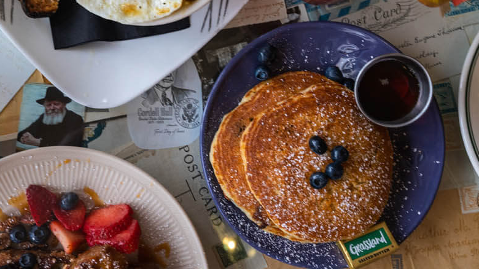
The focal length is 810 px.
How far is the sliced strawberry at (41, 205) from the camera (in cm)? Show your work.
Edge pixels: (38, 184), (38, 226)
True span ≈ 3.5 cm
Span in the image = 226 - 184 = 42 px
Distance = focal length * true span / span in the image = 810 * 3.5 / 42 = 67.5 cm
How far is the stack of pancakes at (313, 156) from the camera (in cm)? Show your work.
Edge pixels: (210, 156), (392, 156)
True span ≈ 15.4 cm
Span in the image = 392 - 210 = 182 px
Distance = focal length * true span / span in the image = 810 * 15.4 / 182 = 68.5 cm
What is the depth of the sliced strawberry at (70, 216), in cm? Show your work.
Edge pixels: (53, 212), (86, 212)
True span ≈ 2.8 cm
Span in the image = 86 - 53 = 33 px
Distance = focal length * true span / span in the image = 810 * 2.8 / 33 = 68.7 cm
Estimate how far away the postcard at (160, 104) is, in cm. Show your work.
Edge pixels: (188, 60), (188, 145)
True span ≈ 7.7 cm
Span in the image = 145 - 60 = 85 px
Distance = focal length * true span / span in the image = 810 * 7.7 / 85 = 73.4 cm
